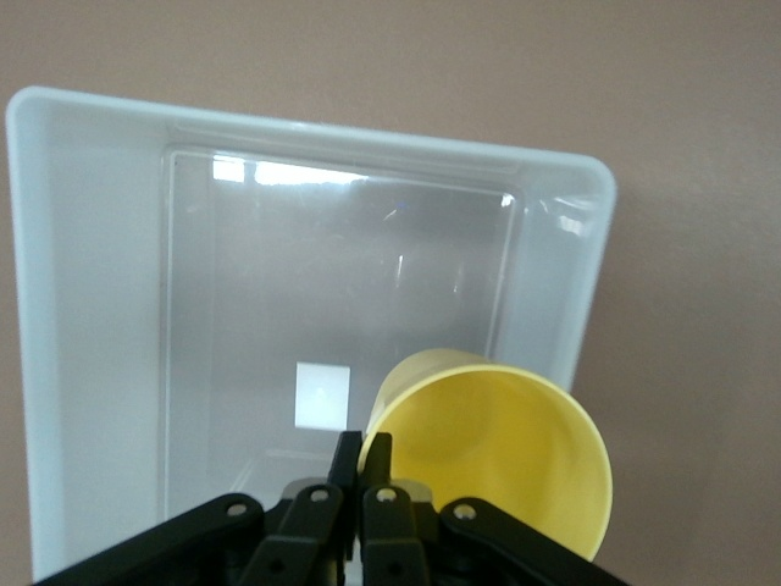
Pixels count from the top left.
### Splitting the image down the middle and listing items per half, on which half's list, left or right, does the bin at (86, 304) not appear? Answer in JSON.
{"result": "right"}

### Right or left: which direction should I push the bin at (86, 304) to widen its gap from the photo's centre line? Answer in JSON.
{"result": "left"}

